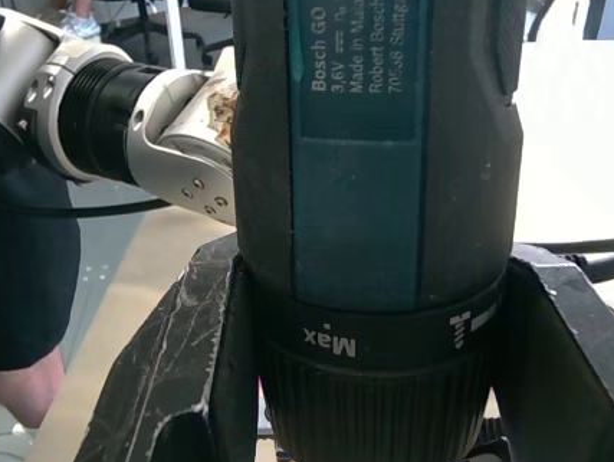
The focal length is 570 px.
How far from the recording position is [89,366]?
0.251 metres

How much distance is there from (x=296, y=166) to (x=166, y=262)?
25.9 cm

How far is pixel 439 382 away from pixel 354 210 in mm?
28

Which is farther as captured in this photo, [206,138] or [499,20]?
[206,138]

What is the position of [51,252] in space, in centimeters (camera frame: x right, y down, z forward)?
(-27.3, 2.2, 61.4)

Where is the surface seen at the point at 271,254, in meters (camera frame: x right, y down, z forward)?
(-0.005, 0.003, 0.073)

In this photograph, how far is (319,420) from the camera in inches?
3.27

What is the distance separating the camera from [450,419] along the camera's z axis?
0.270ft

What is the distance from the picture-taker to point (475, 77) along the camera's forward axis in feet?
0.196

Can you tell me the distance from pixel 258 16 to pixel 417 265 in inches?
1.35

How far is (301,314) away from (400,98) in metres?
0.030

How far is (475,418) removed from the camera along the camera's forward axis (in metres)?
0.088

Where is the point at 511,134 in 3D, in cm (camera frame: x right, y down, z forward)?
(2.4, -1.1, 6.5)

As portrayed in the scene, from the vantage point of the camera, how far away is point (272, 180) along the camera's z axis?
0.068 m

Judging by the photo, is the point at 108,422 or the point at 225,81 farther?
the point at 225,81

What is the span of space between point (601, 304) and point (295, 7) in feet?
0.168

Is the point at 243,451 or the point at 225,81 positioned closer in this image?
the point at 243,451

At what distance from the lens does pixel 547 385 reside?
6.9 centimetres

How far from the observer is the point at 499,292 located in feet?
0.252

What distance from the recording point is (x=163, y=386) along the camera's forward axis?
0.202ft
